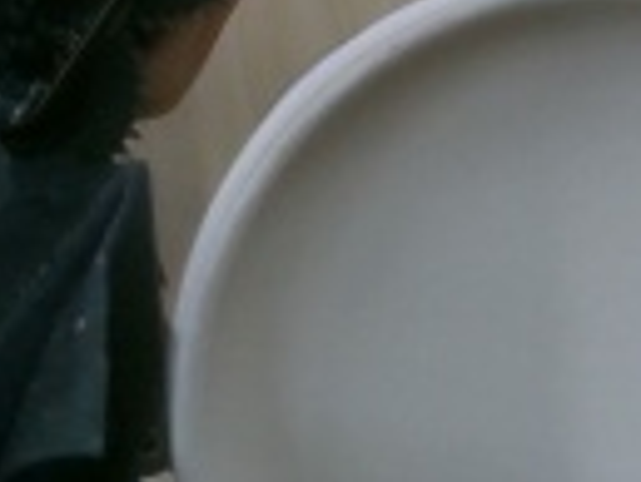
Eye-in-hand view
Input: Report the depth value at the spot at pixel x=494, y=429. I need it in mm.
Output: About 80 millimetres.
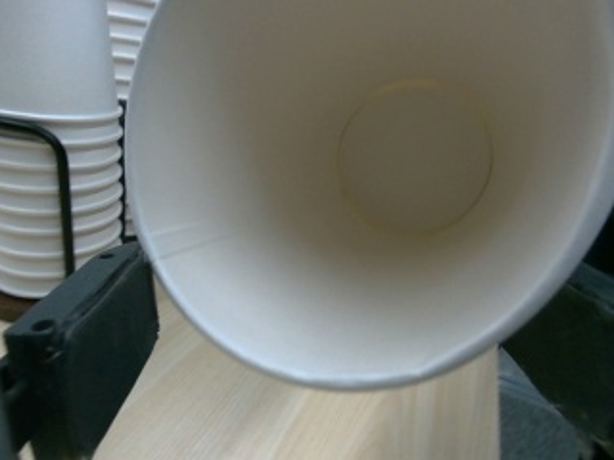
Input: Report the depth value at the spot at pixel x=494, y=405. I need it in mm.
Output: About 271 millimetres.
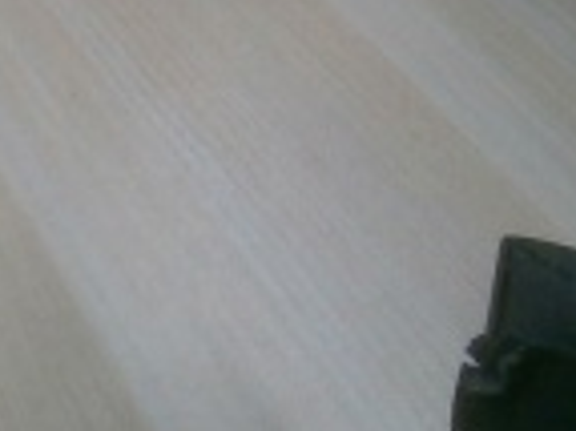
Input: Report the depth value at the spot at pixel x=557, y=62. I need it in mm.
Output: About 192 millimetres.
